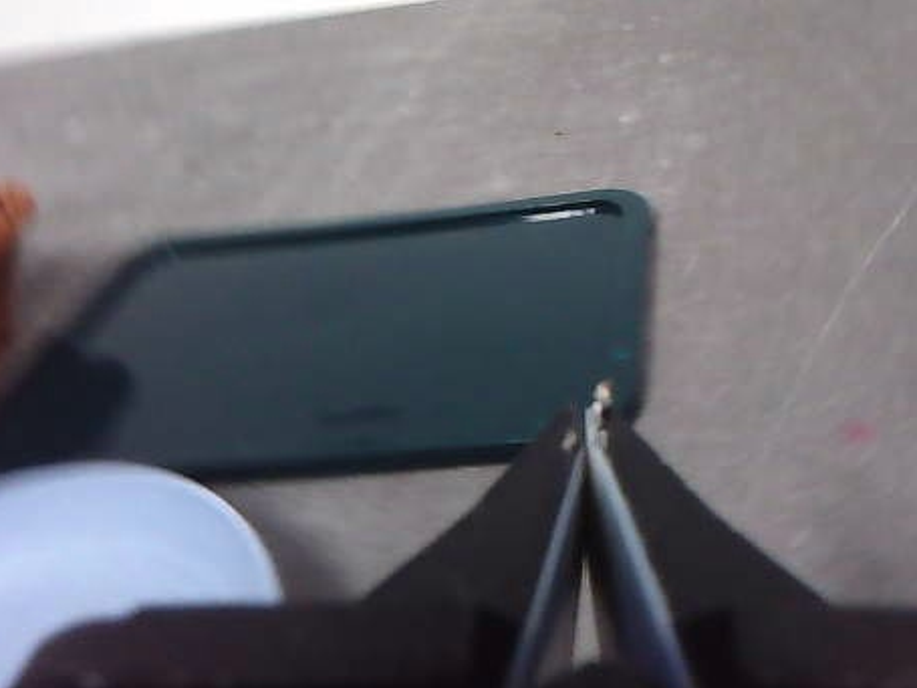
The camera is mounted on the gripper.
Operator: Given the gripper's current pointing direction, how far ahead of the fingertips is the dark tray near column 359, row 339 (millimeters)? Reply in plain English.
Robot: Depth-wise, along the approach, the dark tray near column 359, row 339 lies in front of the fingers by 219 mm.
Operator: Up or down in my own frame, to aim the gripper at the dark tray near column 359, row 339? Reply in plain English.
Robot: To aim directly at the dark tray near column 359, row 339, the end effector must shift, in its own frame, down.
